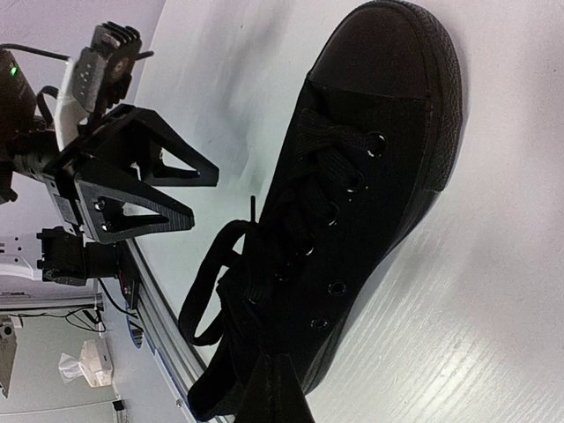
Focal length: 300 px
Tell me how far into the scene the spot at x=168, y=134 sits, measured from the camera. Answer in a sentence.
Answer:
Judging by eye, the spot at x=168, y=134 is 21.6 centimeters from the camera.
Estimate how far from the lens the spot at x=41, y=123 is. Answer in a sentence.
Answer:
From where the picture was taken, the spot at x=41, y=123 is about 19.6 centimeters away.
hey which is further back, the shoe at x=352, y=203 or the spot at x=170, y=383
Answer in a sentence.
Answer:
Of the two, the shoe at x=352, y=203 and the spot at x=170, y=383, the farther is the spot at x=170, y=383.
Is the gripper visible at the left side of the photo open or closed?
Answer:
The gripper at the left is open.
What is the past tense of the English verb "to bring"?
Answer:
The past tense is "brought".
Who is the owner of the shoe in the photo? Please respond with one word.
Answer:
Unknown
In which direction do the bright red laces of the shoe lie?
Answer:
The laces are black, not red.
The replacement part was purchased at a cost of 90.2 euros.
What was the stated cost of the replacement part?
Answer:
90.2 euros
